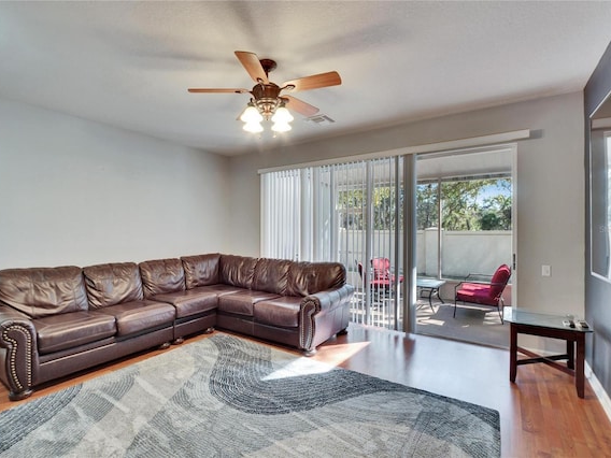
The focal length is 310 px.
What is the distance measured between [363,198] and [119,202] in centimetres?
342

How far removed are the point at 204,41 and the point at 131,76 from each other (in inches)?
39.5

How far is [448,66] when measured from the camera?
2.70m

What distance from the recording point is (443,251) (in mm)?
6508

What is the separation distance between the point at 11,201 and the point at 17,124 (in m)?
0.87

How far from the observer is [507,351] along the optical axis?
139 inches

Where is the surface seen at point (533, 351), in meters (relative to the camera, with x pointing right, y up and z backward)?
(2.46, -1.32, -3.46)

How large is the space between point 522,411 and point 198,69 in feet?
12.3

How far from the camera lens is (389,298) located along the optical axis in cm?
421

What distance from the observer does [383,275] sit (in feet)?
14.0

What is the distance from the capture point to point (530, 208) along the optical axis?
344cm

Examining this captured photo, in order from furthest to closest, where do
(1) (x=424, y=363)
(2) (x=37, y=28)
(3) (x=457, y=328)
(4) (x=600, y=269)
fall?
(3) (x=457, y=328), (1) (x=424, y=363), (4) (x=600, y=269), (2) (x=37, y=28)

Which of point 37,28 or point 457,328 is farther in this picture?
point 457,328

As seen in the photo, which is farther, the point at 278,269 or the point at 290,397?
the point at 278,269

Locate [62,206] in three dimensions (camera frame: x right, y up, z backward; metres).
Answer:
(-2.97, 0.27, -3.68)

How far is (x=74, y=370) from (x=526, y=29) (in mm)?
4537

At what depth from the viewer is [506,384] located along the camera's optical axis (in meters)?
2.76

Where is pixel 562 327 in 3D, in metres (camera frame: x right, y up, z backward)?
(2.10, -0.81, -2.63)

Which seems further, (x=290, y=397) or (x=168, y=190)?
(x=168, y=190)

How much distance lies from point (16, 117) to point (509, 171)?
287 inches

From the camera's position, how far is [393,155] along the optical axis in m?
4.17

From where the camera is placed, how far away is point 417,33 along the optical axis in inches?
88.3

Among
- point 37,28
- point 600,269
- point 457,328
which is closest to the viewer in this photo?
point 37,28
